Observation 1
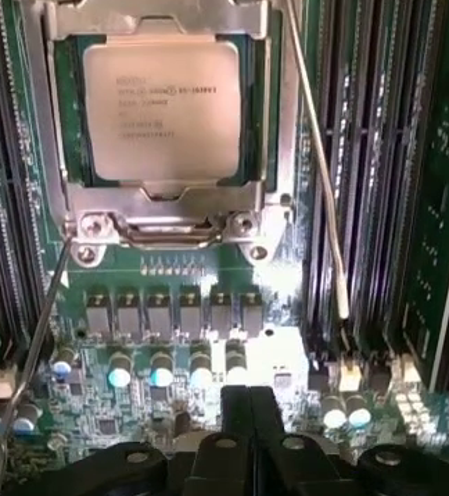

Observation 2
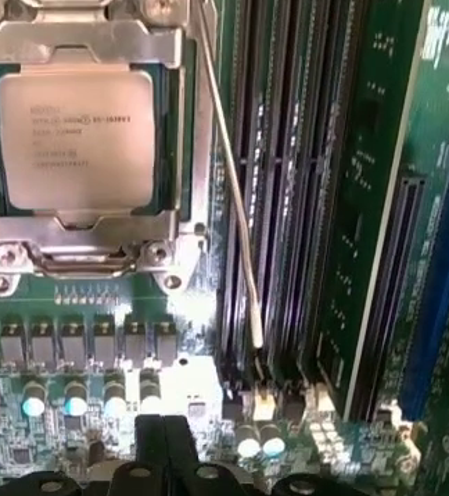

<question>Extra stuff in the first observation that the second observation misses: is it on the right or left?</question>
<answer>left</answer>
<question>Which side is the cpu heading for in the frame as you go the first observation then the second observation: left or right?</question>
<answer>left</answer>
